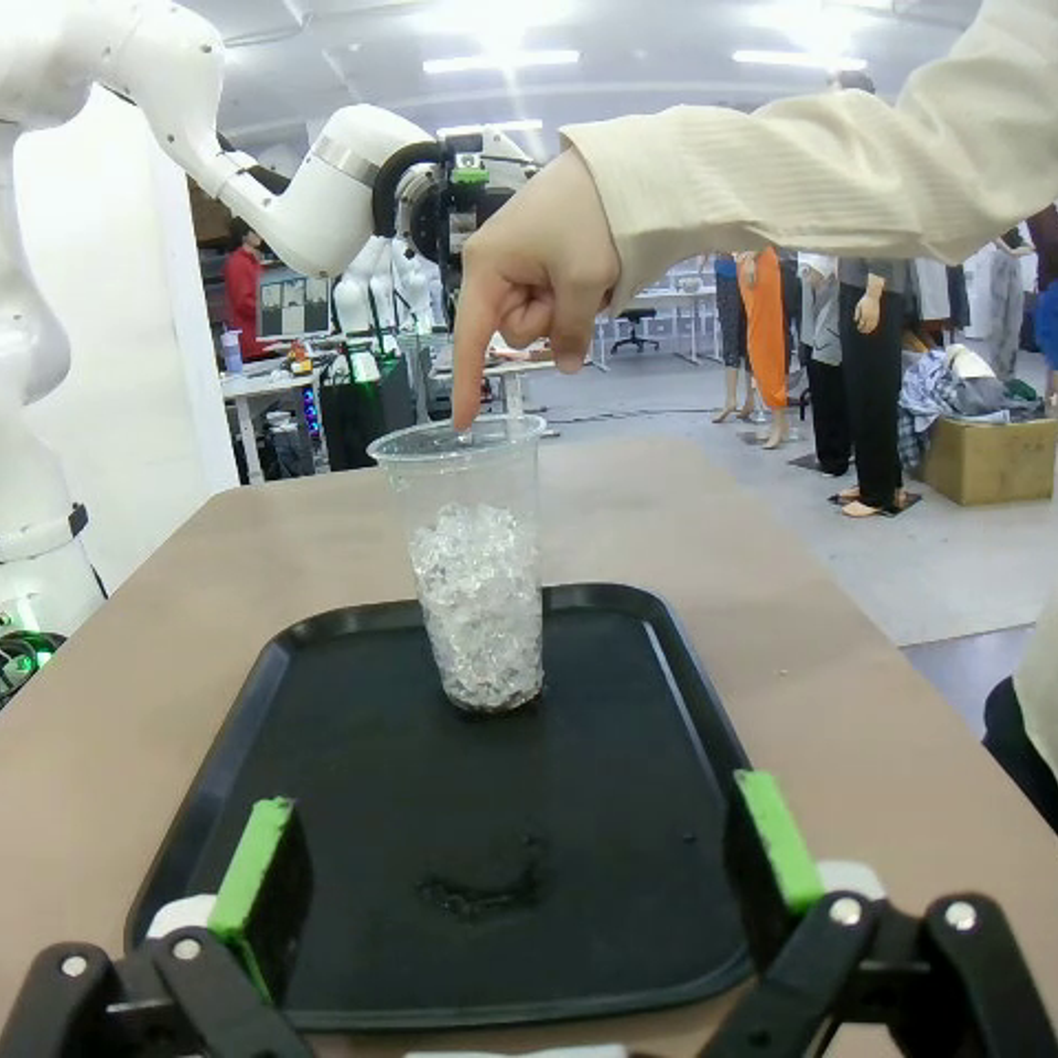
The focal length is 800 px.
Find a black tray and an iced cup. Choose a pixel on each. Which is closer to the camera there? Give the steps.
Black tray: at (521, 869), depth ≈ 29.6 cm
Iced cup: at (466, 486), depth ≈ 36.3 cm
Comparison: 29.6 < 36.3
Closer: black tray
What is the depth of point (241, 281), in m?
4.005
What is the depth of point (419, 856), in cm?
31.3
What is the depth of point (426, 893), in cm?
29.2
